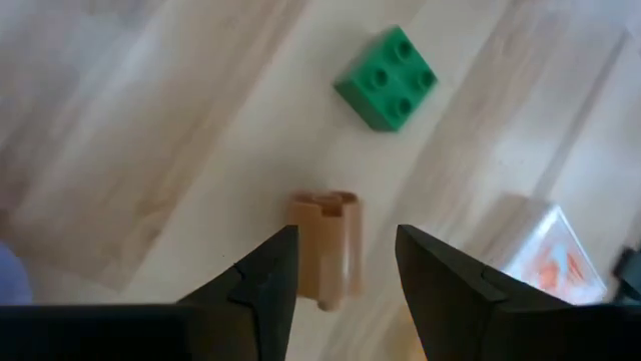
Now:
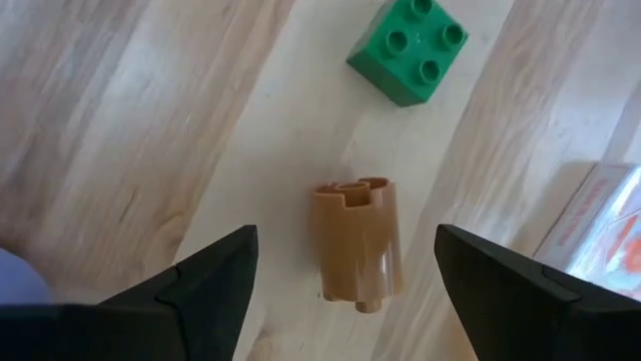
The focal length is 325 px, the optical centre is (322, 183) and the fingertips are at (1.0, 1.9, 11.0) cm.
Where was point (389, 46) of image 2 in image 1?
[373, 81]
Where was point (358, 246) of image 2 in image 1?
[327, 250]
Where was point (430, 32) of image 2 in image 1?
[407, 74]
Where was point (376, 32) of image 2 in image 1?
[363, 66]
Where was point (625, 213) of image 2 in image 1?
[543, 243]
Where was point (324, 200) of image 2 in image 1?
[302, 208]
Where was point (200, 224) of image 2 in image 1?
[181, 218]
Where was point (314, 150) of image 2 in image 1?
[296, 161]
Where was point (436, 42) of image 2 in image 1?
[411, 83]
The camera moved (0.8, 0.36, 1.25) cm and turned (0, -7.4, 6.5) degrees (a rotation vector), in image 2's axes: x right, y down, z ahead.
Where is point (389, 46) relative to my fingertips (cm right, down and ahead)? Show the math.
Match in image 1: (373, 81)
Lens distortion: small
Corrected for the turn = (373, 81) rotated by (0, 7.4, -6.5) degrees = (405, 71)
Parallax in y = 71 - 46 = 25 px
Pixels from centre = 71 - 183 = -112 px
Depth = (focal length · move down - pixels from centre · move ahead) / parallax = (325 · 0.36 - (-112) · 1.25) / 25 = (117 - (-140)) / 25 = 257 / 25 = 10.3 cm
Right of the camera = (x - centre x) · depth / focal length = (389 - 322) · 10.3 / 325 = 2.1 cm
Down from the camera = (y - centre y) · depth / focal length = (46 - 183) · 10.3 / 325 = -4.3 cm
From the fingertips = (right, down, depth) - fingertips = (2.1, -4.3, 10.3) - (1.0, 1.9, 11.0) = (1.1, -6.2, -0.7) cm
Between the fingers? no
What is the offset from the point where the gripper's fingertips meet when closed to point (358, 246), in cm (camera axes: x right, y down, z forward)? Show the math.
Match in image 1: (327, 250)
Lens distortion: small
Corrected for the turn = (327, 250) rotated by (0, 7.4, -6.5) degrees = (377, 247)
Parallax in x = 377 - 358 = 19 px
Pixels from centre = 377 - 322 = 55 px
Depth = (focal length · move right - pixels from centre · move ahead) / parallax = (325 · 0.8 - 55 · 1.25) / 19 = (260 - 68.75) / 19 = 191.25 / 19 = 10.1 cm
Right of the camera = (x - centre x) · depth / focal length = (358 - 322) · 10.1 / 325 = 1.1 cm
Down from the camera = (y - centre y) · depth / focal length = (246 - 183) · 10.1 / 325 = 2.0 cm
From the fingertips = (right, down, depth) - fingertips = (1.1, 2.0, 10.1) - (1.0, 1.9, 11.0) = (0.1, 0.1, -0.9) cm
Between the fingers? yes
